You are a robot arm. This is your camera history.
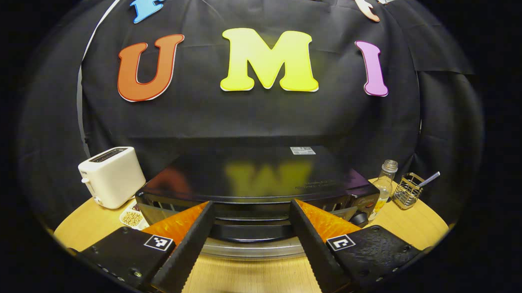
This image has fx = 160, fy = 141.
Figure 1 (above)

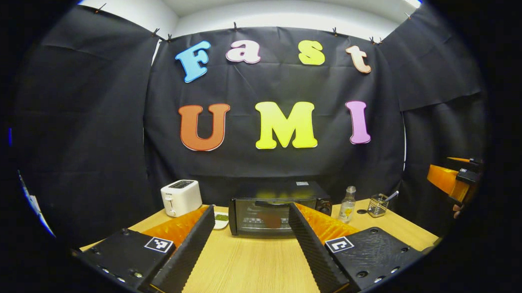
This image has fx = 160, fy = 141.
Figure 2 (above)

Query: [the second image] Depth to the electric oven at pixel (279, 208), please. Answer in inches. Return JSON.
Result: {"value_in": 18}
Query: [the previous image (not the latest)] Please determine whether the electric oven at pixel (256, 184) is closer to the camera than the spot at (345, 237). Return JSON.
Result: {"value": false}
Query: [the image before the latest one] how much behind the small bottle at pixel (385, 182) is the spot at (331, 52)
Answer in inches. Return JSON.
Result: {"value_in": 8}
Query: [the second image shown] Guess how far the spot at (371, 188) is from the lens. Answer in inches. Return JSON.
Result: {"value_in": 30}
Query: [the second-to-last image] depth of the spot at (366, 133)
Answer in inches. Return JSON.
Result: {"value_in": 21}
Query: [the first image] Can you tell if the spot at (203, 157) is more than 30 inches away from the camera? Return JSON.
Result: {"value": false}
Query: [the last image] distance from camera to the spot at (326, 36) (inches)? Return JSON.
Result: {"value_in": 31}
